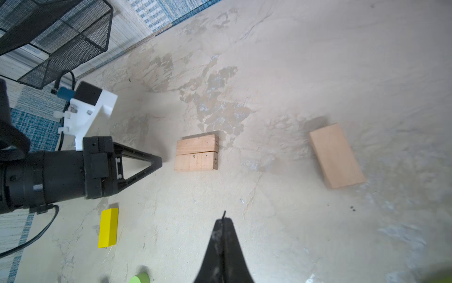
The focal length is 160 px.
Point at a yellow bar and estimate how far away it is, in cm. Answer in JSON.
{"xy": [109, 216], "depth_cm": 30.2}
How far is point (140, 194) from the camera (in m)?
0.302
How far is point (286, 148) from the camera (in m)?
0.212
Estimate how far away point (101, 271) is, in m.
0.293
